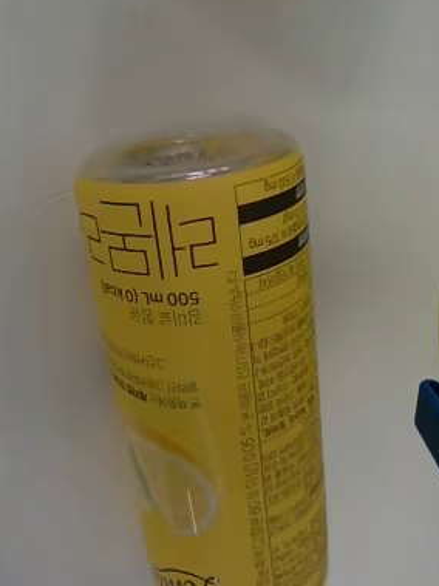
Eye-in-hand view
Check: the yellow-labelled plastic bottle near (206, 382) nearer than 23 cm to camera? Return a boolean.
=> true
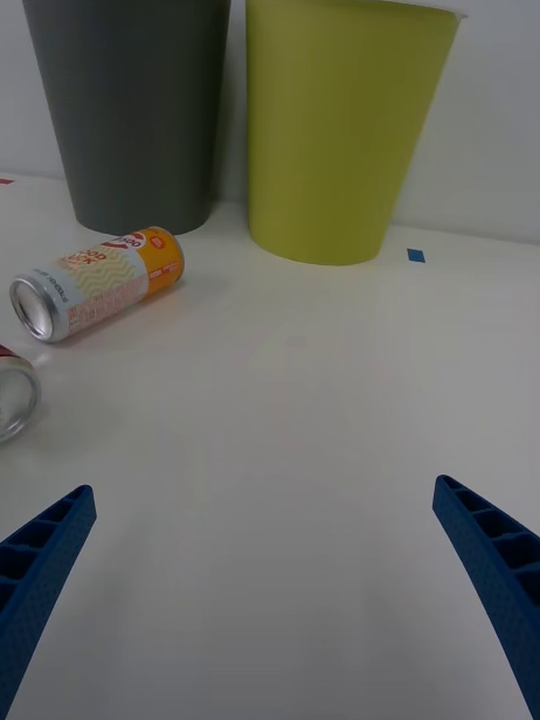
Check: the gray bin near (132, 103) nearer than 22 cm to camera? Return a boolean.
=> false
